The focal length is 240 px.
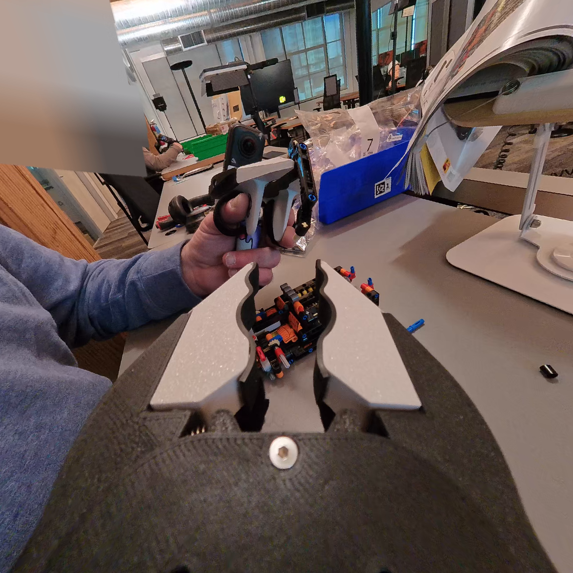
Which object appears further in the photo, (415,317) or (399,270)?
(399,270)

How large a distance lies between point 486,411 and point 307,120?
456 mm

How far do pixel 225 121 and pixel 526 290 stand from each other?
235.5cm

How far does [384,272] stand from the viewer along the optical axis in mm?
334

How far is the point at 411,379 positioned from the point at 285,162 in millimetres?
164

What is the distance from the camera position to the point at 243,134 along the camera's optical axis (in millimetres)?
286

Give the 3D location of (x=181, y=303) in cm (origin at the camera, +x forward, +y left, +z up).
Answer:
(34.3, 15.0, -2.4)

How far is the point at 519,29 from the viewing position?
0.173 meters

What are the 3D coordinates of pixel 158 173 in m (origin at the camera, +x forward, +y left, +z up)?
(1.781, 0.948, 0.842)

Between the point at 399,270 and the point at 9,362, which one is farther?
the point at 399,270

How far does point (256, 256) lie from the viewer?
0.844ft

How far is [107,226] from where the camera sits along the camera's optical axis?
4221 mm

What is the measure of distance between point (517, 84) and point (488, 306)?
0.198 metres

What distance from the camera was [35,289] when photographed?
0.981 ft

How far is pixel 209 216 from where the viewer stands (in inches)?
9.94

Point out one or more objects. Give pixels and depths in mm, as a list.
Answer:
- blue pin (415, 325): 249 mm
- blue bin (356, 189): 464 mm
- white stand (511, 248): 305 mm
- beam (305, 186): 155 mm
- instruction booklet (496, 62): 193 mm
- grey table (450, 356): 221 mm

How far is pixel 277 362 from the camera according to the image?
0.243 m

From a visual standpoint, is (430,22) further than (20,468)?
Yes
